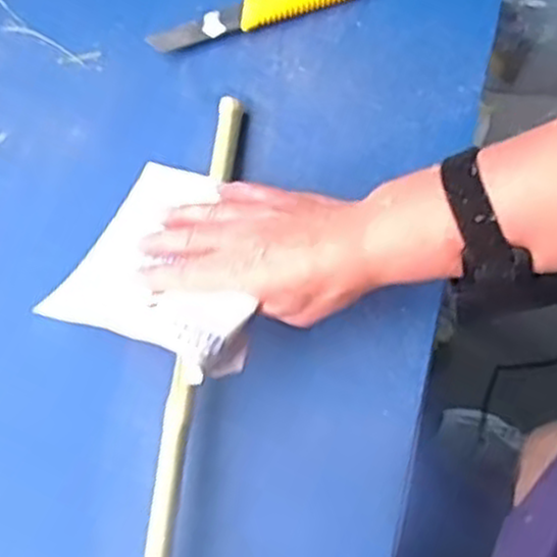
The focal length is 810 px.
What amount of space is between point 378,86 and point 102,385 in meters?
0.296

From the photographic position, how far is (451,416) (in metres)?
1.304

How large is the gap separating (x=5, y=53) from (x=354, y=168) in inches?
11.20

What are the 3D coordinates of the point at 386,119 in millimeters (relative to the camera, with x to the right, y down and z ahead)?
(82, -120, 601)

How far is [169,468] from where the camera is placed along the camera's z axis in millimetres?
507

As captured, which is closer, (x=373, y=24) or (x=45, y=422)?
(x=45, y=422)

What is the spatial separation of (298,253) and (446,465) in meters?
0.917

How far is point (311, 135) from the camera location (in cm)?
60.0

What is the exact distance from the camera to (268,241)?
1.560ft

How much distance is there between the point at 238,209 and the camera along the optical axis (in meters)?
0.510

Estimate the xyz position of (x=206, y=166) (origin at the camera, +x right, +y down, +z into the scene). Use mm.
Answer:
(-52, -82, 587)

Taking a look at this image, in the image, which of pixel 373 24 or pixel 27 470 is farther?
pixel 373 24

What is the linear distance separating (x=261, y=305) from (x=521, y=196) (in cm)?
16.6

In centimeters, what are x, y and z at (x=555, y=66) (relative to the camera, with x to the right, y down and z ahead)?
(55.6, -42.4, 156.5)

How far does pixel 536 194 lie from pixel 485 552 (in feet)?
3.188

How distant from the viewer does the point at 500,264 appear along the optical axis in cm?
41.8

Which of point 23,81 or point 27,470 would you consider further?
point 23,81

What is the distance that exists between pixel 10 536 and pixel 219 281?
0.671 ft

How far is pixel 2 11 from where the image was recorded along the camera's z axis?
639 mm

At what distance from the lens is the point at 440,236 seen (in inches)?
16.52

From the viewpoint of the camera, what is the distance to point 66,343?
0.561 m
